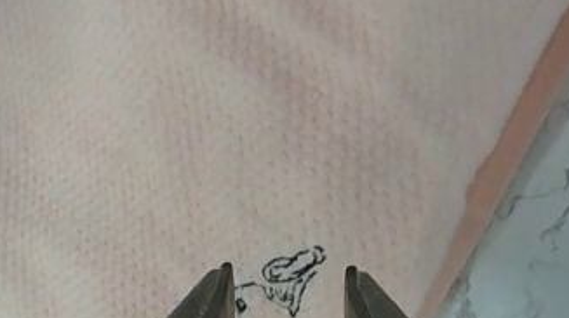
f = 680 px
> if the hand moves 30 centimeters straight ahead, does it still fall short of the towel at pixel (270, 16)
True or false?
false
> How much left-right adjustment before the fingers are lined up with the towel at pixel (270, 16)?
left: 0.6 centimeters
